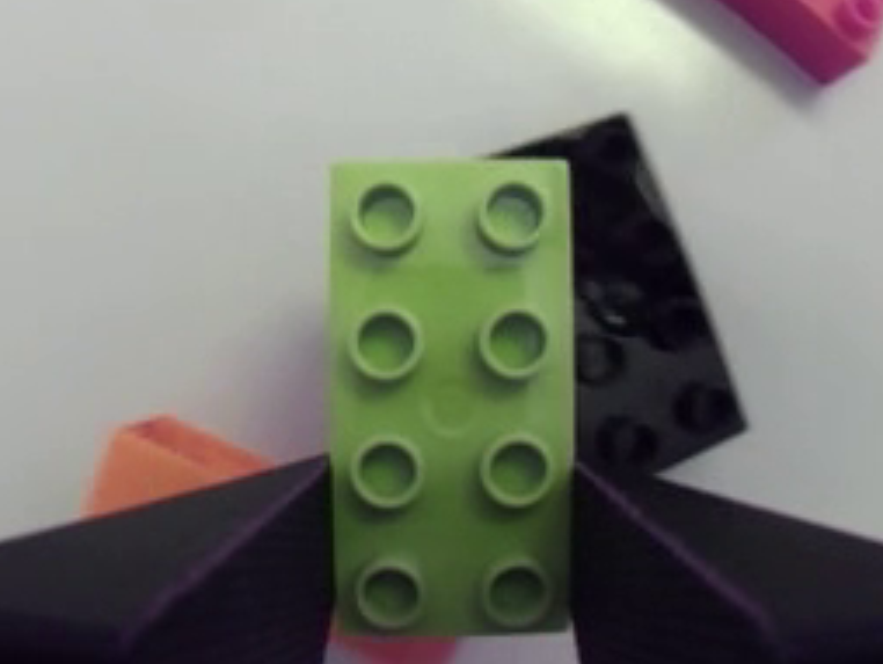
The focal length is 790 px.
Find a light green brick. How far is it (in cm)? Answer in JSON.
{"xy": [450, 231], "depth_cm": 10.2}
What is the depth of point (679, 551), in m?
0.064
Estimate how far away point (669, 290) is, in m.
0.137
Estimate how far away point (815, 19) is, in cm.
14.8
